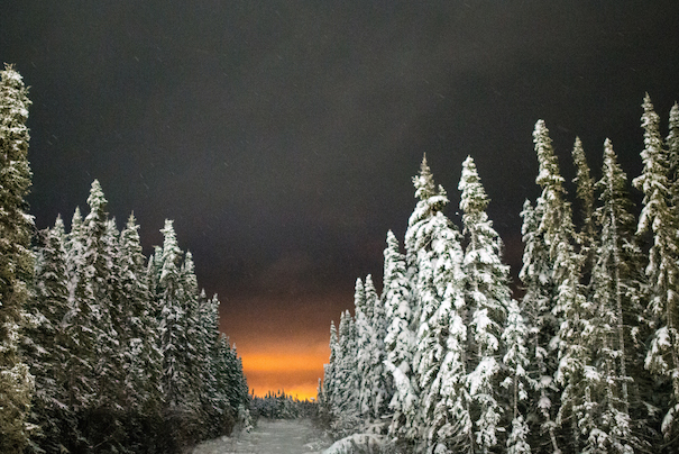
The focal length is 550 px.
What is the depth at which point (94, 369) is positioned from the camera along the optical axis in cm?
3082

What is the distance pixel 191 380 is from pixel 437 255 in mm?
30937

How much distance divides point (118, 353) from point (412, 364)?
18.5 metres

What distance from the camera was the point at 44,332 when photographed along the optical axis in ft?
79.2

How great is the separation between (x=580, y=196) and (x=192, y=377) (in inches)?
1489

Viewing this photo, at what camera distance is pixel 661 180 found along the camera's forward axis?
25.0m

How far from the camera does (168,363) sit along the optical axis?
47051 mm

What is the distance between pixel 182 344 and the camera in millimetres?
49806

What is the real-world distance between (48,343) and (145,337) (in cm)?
1593

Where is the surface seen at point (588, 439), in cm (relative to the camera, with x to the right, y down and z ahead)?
(961, 833, 2246)

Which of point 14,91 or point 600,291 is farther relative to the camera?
point 600,291

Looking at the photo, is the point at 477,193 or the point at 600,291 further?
the point at 477,193

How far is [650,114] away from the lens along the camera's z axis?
25.4 meters

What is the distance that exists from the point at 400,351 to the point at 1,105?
2697 centimetres

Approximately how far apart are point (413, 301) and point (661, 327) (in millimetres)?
18088

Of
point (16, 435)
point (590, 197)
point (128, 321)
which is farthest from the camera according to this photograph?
point (128, 321)

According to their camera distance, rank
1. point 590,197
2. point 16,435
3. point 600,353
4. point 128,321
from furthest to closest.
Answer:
point 128,321, point 590,197, point 600,353, point 16,435

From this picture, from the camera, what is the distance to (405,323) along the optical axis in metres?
38.9

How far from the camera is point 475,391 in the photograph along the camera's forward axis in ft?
86.5

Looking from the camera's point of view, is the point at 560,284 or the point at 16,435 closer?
the point at 16,435

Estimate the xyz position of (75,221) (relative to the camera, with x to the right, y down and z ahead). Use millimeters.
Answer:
(-19632, -364, 39157)

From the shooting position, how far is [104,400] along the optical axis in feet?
97.5

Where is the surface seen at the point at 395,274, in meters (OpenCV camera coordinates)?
(4.07, 3.62, 41.87)
